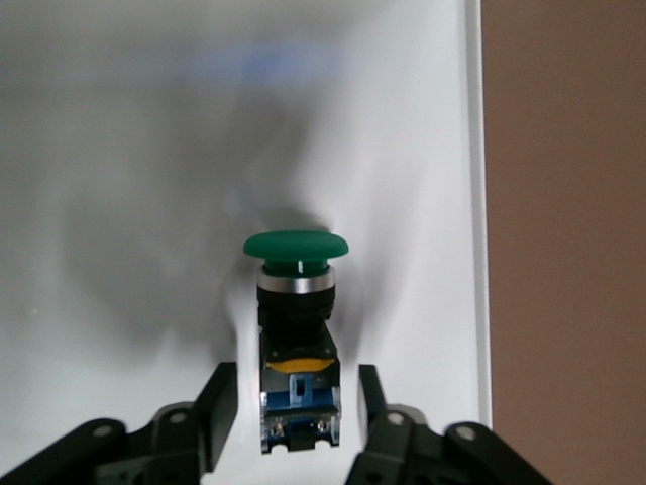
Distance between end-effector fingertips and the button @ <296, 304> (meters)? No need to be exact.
0.05 m.
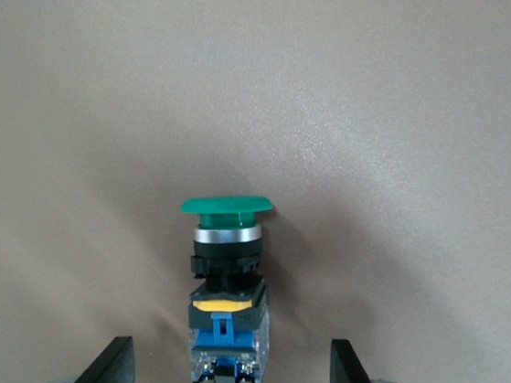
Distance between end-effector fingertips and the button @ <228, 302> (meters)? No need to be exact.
0.04 m.
